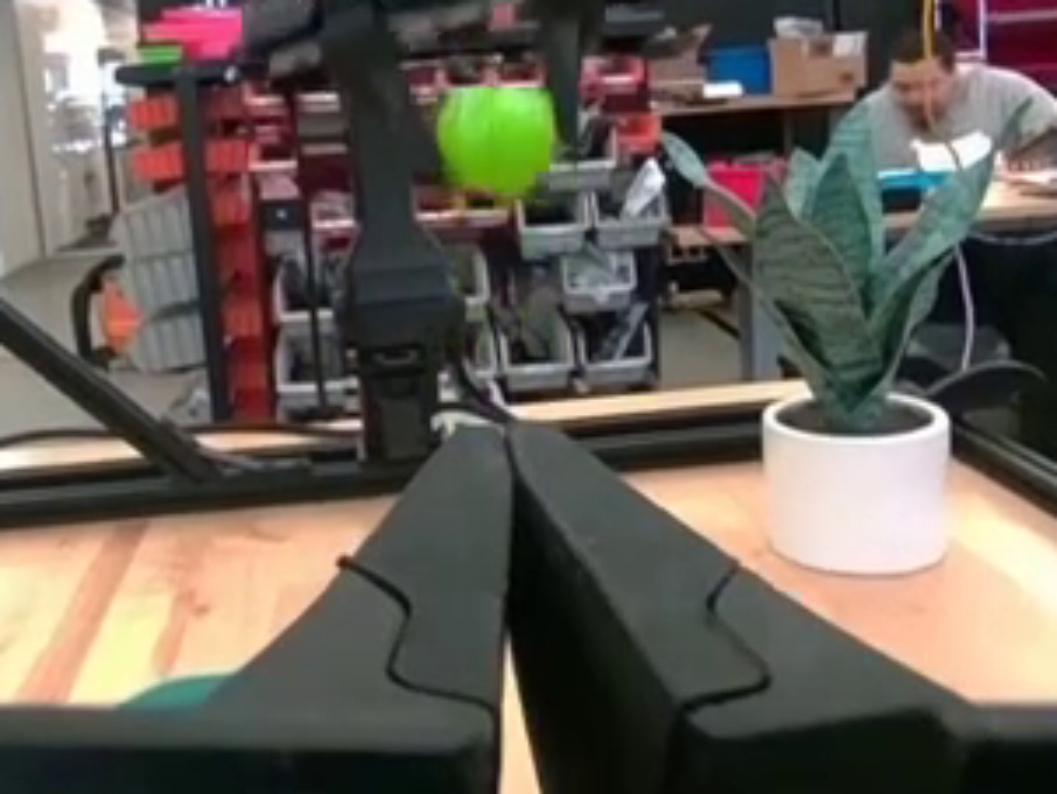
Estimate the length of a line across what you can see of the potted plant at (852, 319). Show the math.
Real size ≈ 21.9 cm
Opposite edges: (828, 153), (890, 571)
Size in the image = √((890 − 828)² + (571 − 153)²) = 423 px
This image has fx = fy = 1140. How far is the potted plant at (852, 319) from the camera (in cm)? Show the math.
Depth = focal length × real size ÷ size in the image = 1140 × 21.9 ÷ 423 = 59.0 cm
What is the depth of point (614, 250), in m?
2.259
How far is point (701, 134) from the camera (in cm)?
364.5
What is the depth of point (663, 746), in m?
0.061
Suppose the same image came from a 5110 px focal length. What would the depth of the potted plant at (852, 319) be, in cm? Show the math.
Depth = focal length × real size ÷ size in the image = 5110 × 21.9 ÷ 423 = 264.6 cm
